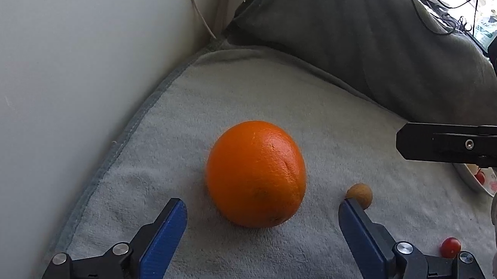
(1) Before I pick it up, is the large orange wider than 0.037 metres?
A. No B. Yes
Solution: B.
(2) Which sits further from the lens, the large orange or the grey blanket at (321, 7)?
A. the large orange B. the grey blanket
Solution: B.
